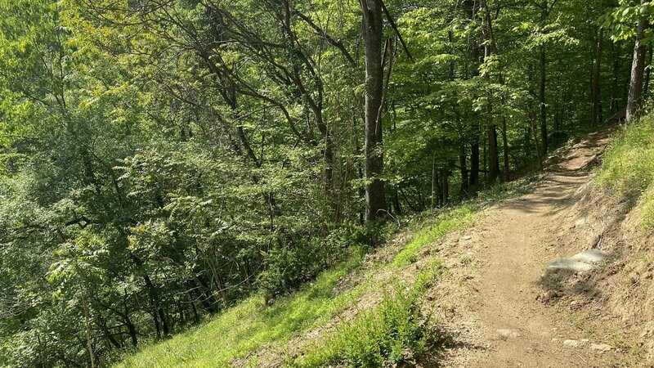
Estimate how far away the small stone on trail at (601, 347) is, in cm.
380.3
